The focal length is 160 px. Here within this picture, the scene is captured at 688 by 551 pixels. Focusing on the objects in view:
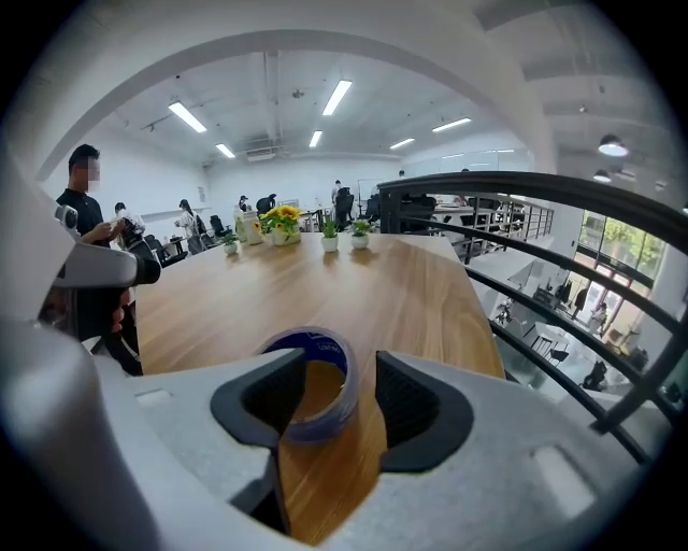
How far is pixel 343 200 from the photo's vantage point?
116.06 inches

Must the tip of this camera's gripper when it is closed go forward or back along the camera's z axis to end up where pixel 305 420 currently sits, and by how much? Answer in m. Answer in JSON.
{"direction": "back", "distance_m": 0.028}

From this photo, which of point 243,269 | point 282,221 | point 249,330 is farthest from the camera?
point 282,221

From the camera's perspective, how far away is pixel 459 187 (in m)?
0.53

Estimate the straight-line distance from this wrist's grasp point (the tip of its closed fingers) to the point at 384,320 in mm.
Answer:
128

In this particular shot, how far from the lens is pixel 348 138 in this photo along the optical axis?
461.0 cm

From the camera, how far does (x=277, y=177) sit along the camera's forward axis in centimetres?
477.8

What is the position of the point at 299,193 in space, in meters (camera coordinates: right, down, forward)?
(-1.441, -2.686, 5.015)

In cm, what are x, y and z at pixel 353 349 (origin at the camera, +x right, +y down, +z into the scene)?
(1.2, 8.7, 17.6)

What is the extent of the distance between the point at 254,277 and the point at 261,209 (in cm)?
146.3

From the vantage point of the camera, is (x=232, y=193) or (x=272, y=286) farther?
(x=232, y=193)

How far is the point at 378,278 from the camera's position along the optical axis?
12.93 inches

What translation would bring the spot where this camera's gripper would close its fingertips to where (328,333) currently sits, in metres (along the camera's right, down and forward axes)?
(-0.006, 0.002, 0.038)

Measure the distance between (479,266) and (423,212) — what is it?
1353 millimetres

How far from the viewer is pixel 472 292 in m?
0.25

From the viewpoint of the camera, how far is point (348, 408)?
9.3 cm

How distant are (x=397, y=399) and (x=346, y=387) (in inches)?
1.53

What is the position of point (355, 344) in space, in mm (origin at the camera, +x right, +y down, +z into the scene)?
(15, 84, 182)

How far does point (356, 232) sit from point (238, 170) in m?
6.38

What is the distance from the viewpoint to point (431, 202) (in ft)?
4.21

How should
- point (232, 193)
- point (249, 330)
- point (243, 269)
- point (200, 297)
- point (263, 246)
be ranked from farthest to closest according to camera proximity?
point (232, 193) > point (263, 246) > point (243, 269) > point (200, 297) > point (249, 330)

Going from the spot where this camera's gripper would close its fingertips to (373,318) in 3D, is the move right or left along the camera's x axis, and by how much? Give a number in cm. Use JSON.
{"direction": "right", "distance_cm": 5.0}

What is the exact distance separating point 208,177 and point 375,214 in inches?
237.10

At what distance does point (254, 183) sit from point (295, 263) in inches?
234.38

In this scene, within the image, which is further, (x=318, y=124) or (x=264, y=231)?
(x=318, y=124)

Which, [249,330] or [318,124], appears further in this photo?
[318,124]

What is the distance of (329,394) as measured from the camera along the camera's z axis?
0.13m
